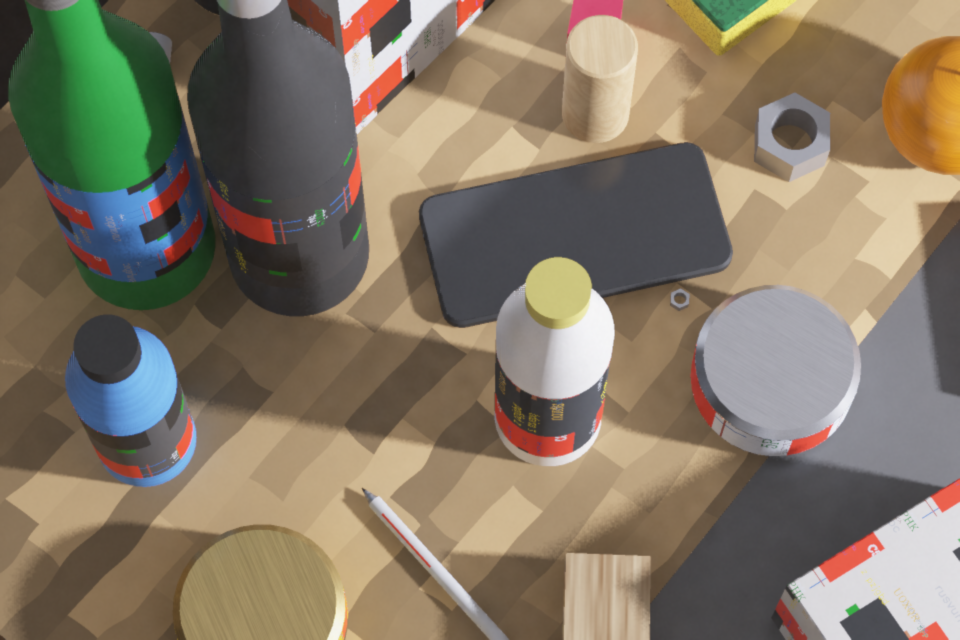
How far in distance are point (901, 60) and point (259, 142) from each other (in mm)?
378

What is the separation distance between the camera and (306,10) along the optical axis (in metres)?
1.163

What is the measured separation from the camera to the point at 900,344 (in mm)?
1217

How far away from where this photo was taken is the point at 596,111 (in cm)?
122.2

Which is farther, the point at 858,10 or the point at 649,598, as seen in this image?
the point at 858,10

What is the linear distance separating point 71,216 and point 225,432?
14.9 cm

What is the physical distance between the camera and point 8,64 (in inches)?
67.77

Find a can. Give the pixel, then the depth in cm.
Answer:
[775,370], 117.3 cm

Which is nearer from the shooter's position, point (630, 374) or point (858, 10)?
point (630, 374)

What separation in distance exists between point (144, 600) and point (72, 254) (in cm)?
18.4

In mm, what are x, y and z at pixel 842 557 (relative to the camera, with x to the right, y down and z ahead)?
(174, 114, 1106)

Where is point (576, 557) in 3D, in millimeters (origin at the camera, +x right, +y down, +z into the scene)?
(48, 118, 1144)

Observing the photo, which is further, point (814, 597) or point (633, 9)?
point (633, 9)

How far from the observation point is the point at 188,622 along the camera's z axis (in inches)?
44.31

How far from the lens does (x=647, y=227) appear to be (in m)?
1.232

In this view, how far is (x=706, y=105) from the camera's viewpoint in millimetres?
1267

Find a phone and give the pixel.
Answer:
[580, 220]

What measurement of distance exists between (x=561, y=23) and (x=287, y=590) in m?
0.364

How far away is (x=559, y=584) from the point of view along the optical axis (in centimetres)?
116.8
